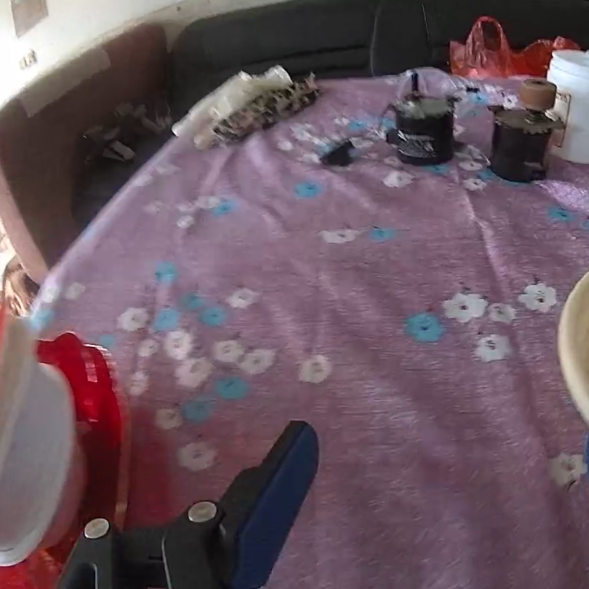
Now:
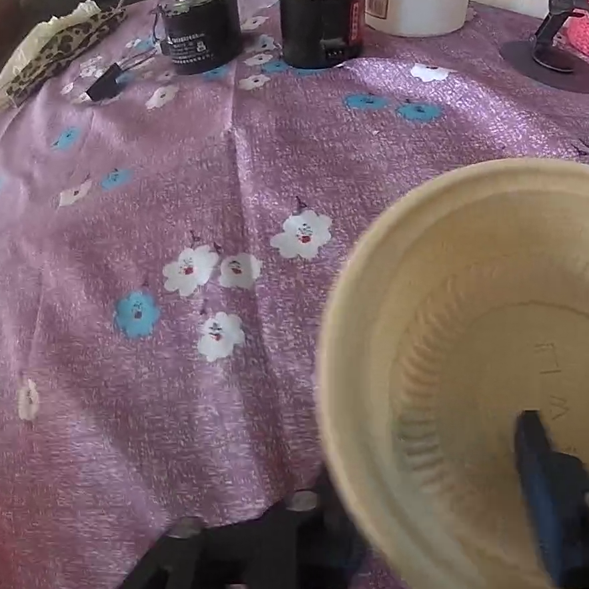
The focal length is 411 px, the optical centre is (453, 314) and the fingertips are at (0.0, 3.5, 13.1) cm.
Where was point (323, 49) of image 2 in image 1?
[527, 169]
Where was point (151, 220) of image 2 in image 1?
[424, 269]
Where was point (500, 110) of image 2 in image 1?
out of view
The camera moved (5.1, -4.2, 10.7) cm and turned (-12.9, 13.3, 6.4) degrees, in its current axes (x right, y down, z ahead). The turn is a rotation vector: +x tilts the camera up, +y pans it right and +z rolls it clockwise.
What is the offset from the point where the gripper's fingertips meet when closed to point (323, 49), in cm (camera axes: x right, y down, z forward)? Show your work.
Match in image 1: (527, 169)
Lens distortion: too large to triangulate
Estimated depth: about 21.1 cm
Right of the camera: about -8.3 cm
Down from the camera: about -16.8 cm
From the fingertips = (right, down, depth) - fingertips = (-8.3, -16.8, 21.1) - (0.0, 3.5, 13.1) = (-8.3, -20.3, 8.0) cm
Between the fingers? no
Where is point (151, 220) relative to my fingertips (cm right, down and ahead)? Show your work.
Match in image 1: (424, 269)
Lens distortion: too large to triangulate
Estimated depth: about 14.8 cm
Right of the camera: about -13.9 cm
Down from the camera: about -4.3 cm
From the fingertips = (right, down, depth) - fingertips = (-13.9, -4.3, 14.8) - (0.0, 3.5, 13.1) = (-13.9, -7.8, 1.7) cm
Between the fingers? no
